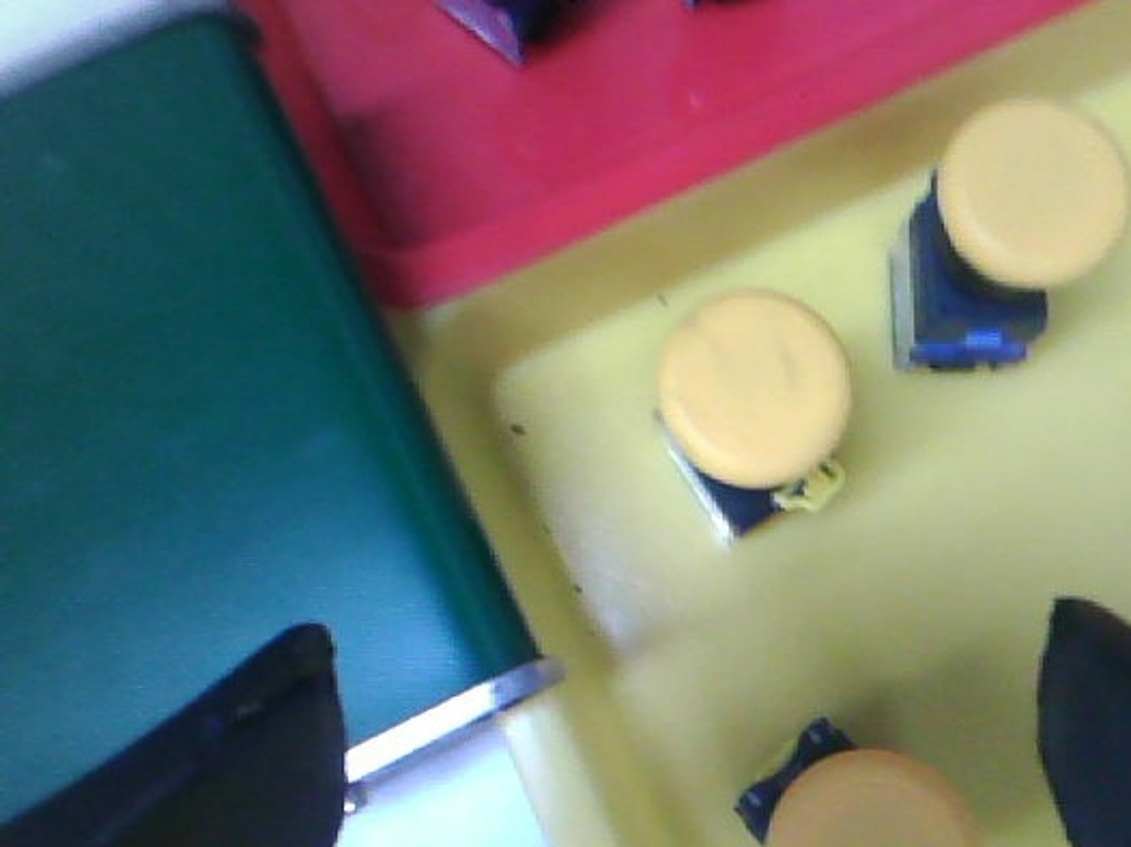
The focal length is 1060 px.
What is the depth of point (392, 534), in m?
0.204
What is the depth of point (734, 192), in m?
0.266
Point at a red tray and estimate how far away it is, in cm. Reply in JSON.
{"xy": [465, 162], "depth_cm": 29.1}
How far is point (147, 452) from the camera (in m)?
0.206
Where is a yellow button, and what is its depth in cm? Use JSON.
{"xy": [753, 370], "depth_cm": 20.1}
